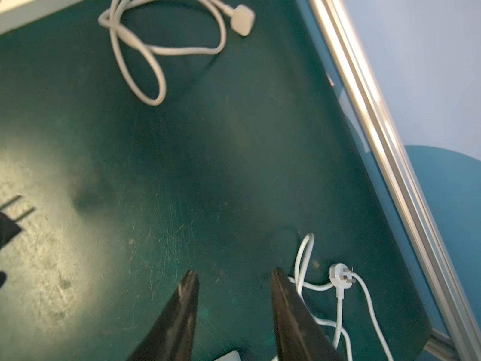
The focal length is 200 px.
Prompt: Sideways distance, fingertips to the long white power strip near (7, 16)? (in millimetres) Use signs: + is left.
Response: +273

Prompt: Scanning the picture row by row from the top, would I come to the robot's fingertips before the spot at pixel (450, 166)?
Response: no

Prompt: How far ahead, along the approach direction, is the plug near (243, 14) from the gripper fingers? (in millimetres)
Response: 331

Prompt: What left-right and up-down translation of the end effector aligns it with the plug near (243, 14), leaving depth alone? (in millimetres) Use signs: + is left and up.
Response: (-17, +152)

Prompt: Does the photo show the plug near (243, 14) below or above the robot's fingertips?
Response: above

